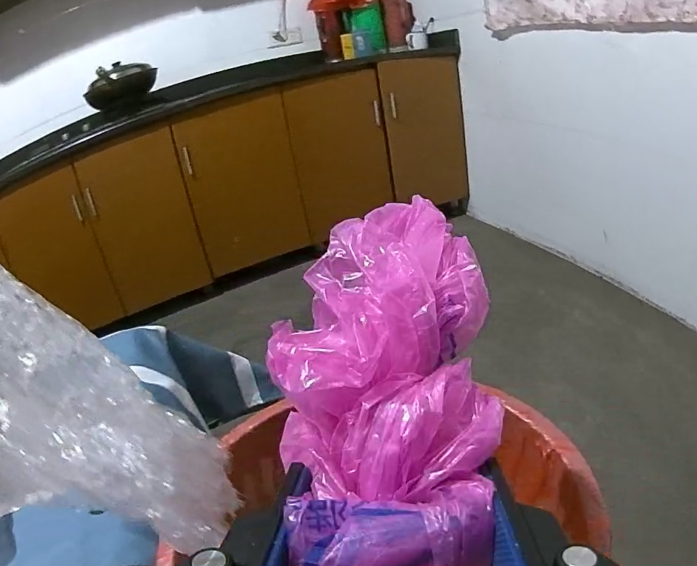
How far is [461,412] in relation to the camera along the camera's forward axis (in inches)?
4.08

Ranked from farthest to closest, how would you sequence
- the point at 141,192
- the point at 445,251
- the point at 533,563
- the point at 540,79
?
the point at 141,192 → the point at 540,79 → the point at 445,251 → the point at 533,563

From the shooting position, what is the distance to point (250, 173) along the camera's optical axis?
1.640 meters

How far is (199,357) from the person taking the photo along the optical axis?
611 millimetres

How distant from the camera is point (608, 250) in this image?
1.317m

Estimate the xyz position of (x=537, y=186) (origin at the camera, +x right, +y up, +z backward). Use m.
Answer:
(0.680, 0.376, -1.558)

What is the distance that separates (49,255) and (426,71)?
1606 millimetres

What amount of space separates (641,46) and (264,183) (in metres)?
1.338

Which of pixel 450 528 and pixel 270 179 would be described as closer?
pixel 450 528

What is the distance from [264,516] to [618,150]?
1410 millimetres

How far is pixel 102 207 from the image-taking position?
1.466 metres

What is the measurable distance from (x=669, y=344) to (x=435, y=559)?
1268 millimetres

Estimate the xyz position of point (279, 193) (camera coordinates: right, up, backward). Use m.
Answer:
(-0.263, 0.343, -1.710)

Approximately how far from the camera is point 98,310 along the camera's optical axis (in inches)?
62.37

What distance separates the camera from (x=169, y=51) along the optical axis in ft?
5.918

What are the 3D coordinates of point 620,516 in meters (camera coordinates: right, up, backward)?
(0.485, -0.405, -0.630)

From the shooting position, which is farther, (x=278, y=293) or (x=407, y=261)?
(x=278, y=293)

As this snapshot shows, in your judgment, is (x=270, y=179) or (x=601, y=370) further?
(x=270, y=179)

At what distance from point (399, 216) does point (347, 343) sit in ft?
0.176

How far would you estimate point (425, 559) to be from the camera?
0.256 feet

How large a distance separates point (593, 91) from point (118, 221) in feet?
5.339

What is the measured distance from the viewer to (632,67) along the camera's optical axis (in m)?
0.984

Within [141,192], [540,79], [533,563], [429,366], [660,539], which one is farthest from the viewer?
[141,192]
